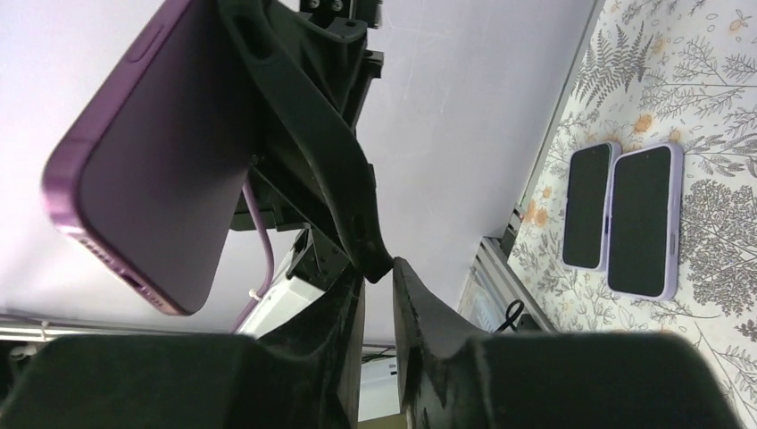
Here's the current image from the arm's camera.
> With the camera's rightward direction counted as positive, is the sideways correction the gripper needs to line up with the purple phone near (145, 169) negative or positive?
negative
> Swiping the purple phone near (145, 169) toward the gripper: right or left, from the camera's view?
right
